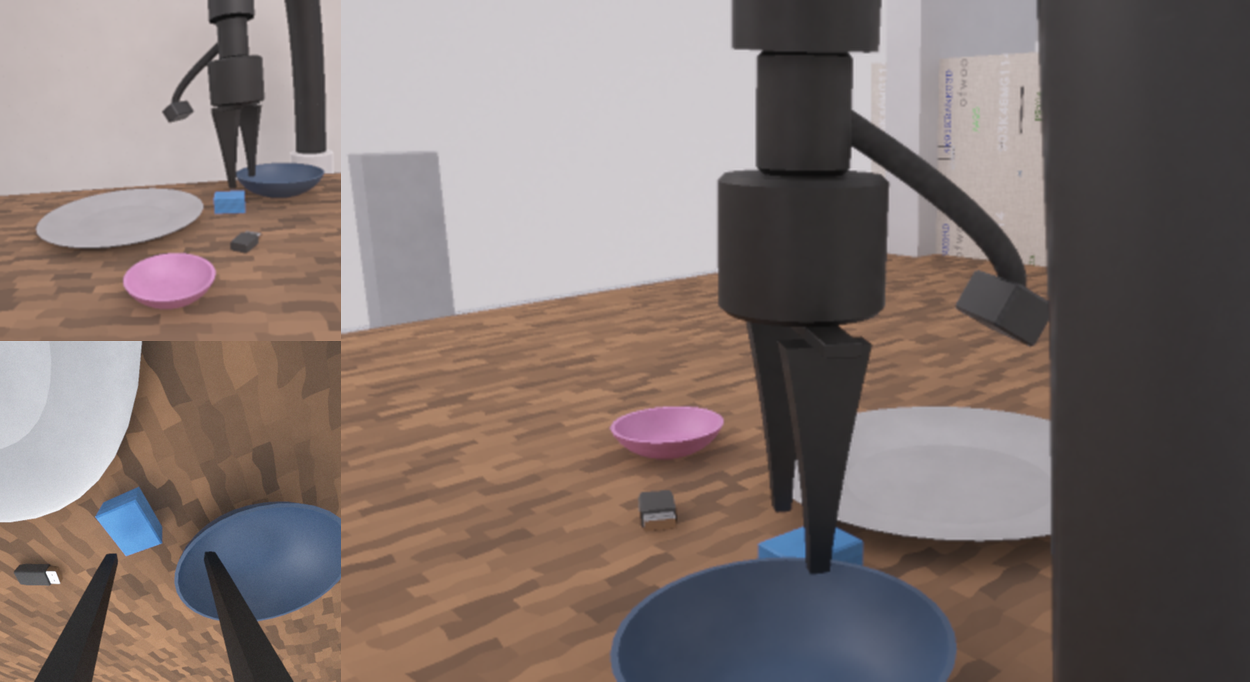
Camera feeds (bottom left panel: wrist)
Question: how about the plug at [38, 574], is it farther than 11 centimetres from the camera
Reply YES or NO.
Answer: YES

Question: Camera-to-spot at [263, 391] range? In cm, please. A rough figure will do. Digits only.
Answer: 12

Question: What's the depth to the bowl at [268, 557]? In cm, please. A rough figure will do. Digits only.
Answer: 19

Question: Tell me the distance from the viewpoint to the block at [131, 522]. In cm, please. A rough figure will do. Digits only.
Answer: 14

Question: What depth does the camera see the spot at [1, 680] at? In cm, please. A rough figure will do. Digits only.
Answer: 35

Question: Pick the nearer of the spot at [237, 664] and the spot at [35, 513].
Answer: spot at [237, 664]

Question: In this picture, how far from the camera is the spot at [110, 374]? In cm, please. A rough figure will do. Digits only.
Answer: 10

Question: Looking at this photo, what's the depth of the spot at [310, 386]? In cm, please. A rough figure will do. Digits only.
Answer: 12

